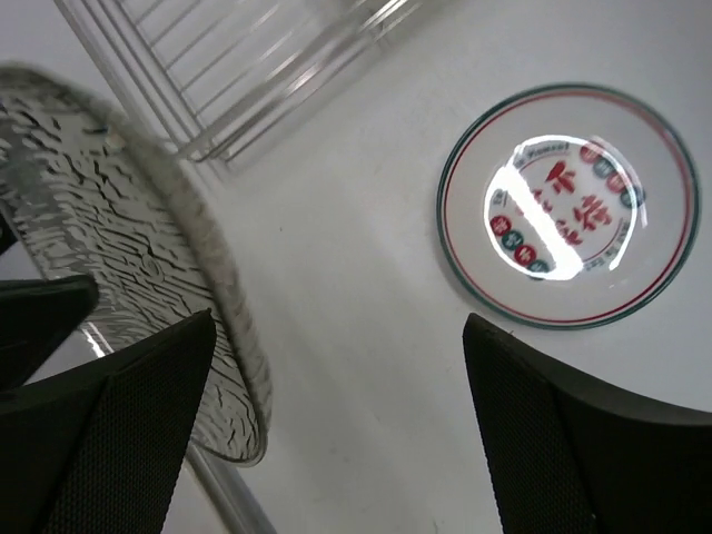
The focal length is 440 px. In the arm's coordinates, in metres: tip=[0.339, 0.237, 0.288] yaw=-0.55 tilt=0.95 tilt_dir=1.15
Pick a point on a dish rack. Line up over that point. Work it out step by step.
Dish rack: at (239, 67)
Going straight down, the gripper lands at: (401, 304)
Gap right in the picture ≈ -0.164 m
Gap up in the picture ≈ 0.240 m
Picture right, in the arm's axes = (cos(yaw), sin(yaw)) = (cos(-0.55), sin(-0.55)) = (0.853, -0.523)
Picture up, in the arm's axes = (-sin(yaw), cos(yaw)) = (0.523, 0.853)
Move = gap right * picture right + gap up * picture up = -0.164 * (0.853, -0.523) + 0.240 * (0.523, 0.853) = (-0.014, 0.290) m
Target = tip + move = (0.339, 0.237) + (-0.014, 0.290) = (0.325, 0.527) m
Length of the move = sqrt((-0.014)^2 + 0.290^2) = 0.290 m
Lined up already (within 0.02 m)? 0.290 >= 0.02, so no
